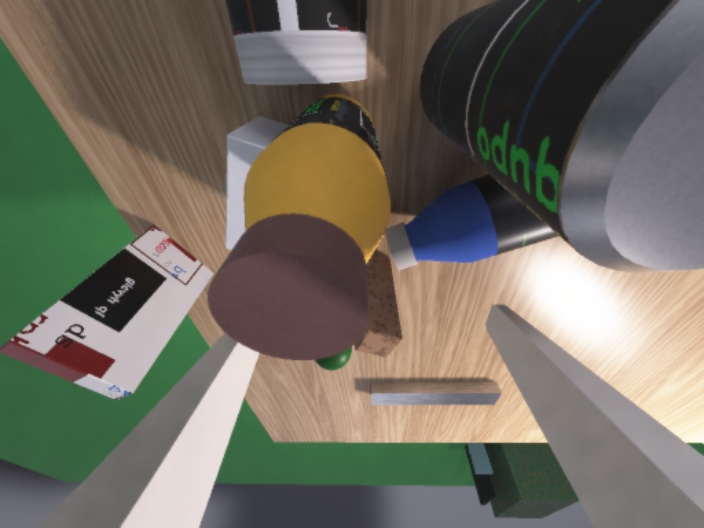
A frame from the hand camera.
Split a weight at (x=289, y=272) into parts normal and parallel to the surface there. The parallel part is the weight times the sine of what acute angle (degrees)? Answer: 0
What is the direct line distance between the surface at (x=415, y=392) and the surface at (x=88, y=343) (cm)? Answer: 31.4
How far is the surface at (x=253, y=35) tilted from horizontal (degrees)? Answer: 30
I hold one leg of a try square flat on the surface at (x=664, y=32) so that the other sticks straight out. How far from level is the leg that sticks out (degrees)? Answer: 45
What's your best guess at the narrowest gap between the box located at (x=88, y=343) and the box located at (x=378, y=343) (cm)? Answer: 12.5
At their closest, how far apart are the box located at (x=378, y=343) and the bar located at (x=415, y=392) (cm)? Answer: 18.5
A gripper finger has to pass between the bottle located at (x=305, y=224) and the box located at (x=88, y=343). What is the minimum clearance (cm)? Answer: 13.0
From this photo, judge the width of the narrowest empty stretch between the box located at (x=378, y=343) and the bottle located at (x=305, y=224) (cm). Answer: 6.1
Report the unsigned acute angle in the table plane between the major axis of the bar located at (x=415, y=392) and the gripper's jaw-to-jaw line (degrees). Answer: 3
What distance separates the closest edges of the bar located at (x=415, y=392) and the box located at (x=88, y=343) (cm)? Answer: 23.5
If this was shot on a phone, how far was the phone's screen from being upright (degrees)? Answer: 52
